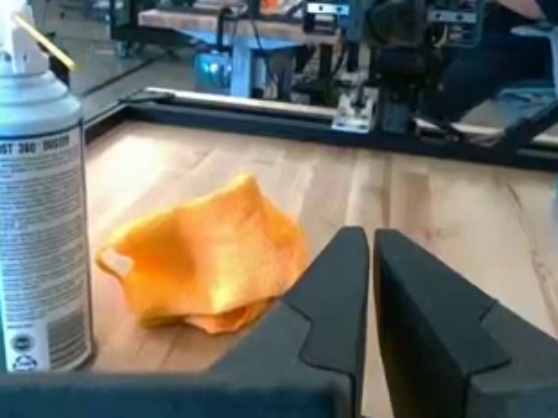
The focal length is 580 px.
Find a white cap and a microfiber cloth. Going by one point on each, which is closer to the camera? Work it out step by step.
White cap: pixel (8, 52), depth: about 27.1 cm
Microfiber cloth: pixel (216, 250), depth: about 38.5 cm
Depths: 27.1 < 38.5
Closer to the camera: white cap
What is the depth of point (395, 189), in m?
0.67
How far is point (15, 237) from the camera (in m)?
0.29
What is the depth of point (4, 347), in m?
0.31
